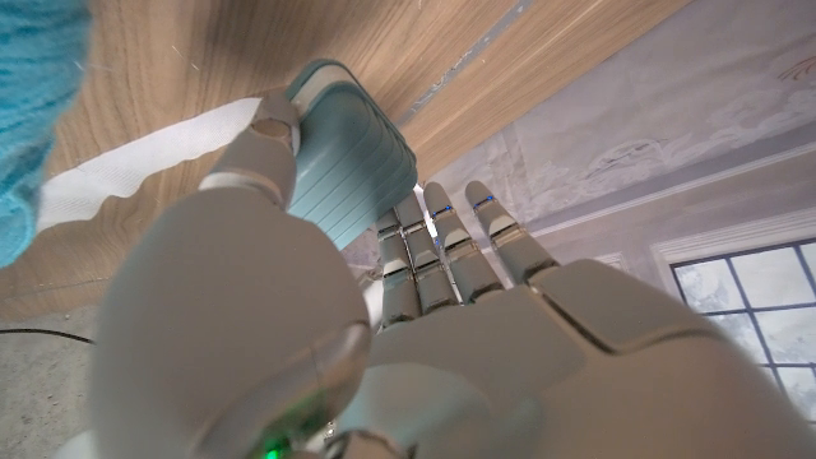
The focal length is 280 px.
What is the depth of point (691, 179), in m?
0.39
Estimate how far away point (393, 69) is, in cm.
29.3
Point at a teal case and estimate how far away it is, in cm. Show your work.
Pixel: (355, 160)
Edge pixels: (301, 119), (380, 216)
Apparent size = √((380 − 301)² + (216 − 119)²) = 125 px
Physical size ≈ 5.8 cm
Distance = focal length × physical size ÷ apparent size = 280 × 5.8 ÷ 125 = 13.0 cm
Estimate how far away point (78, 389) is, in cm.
65.1
